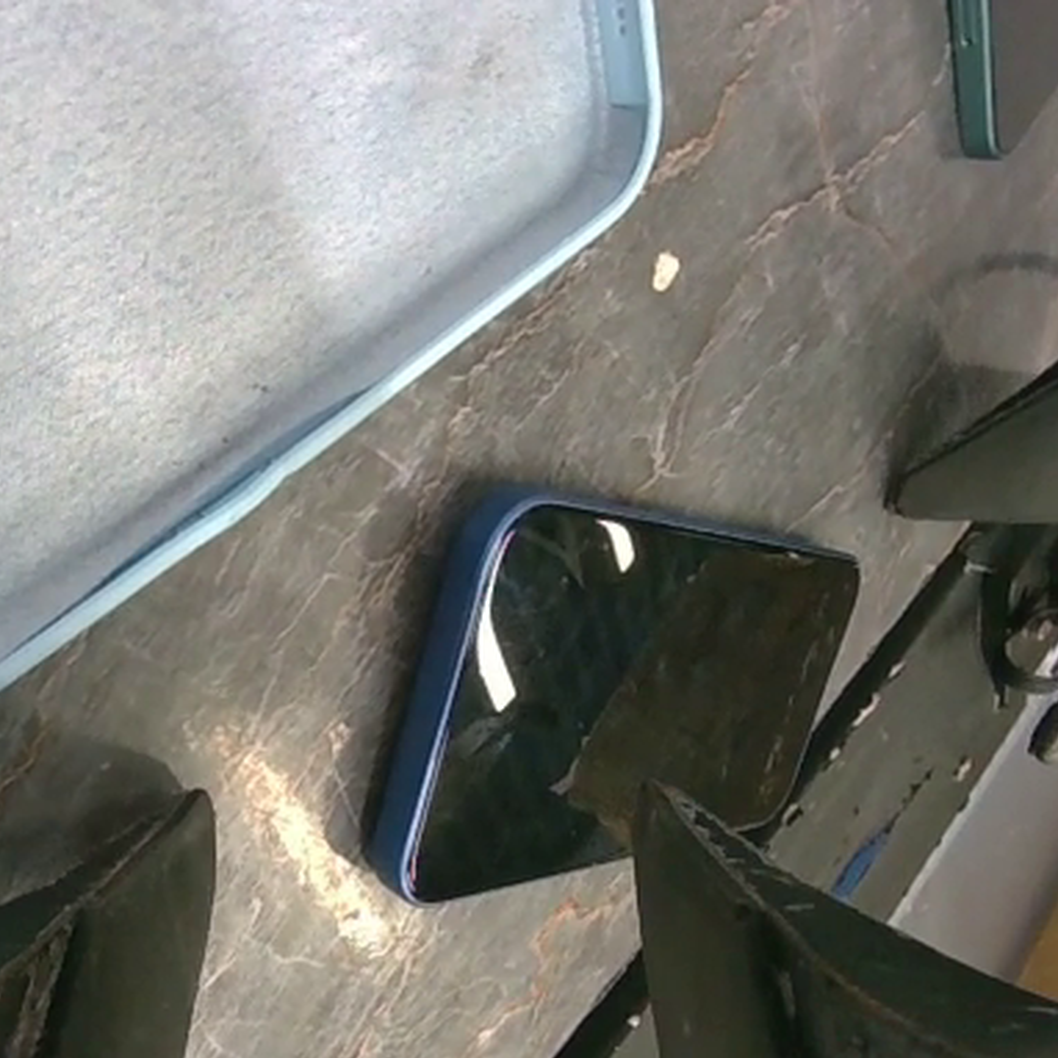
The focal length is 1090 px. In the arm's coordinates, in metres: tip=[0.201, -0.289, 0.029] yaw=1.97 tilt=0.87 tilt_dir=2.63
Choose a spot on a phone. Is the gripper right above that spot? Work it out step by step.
Phone: pixel (616, 649)
Spot straight below the gripper: (315, 749)
Error right in the image: about 0.060 m
Error up in the image: about 0.003 m
Image right, in the arm's axes = (cos(yaw), sin(yaw)) = (cos(1.97), sin(1.97)) = (-0.389, 0.921)
Image up, in the arm's axes = (-sin(yaw), cos(yaw)) = (-0.921, -0.389)
Move = error right * image right + error up * image up = 0.060 * (-0.389, 0.921) + 0.003 * (-0.921, -0.389) = (-0.026, 0.054) m
Goal = tip + move = (0.201, -0.289) + (-0.026, 0.054) = (0.175, -0.235) m
Length of the move = sqrt((-0.026)^2 + 0.054^2) = 0.060 m
Lined up (within 0.02 m)? 0.060 >= 0.02, so no
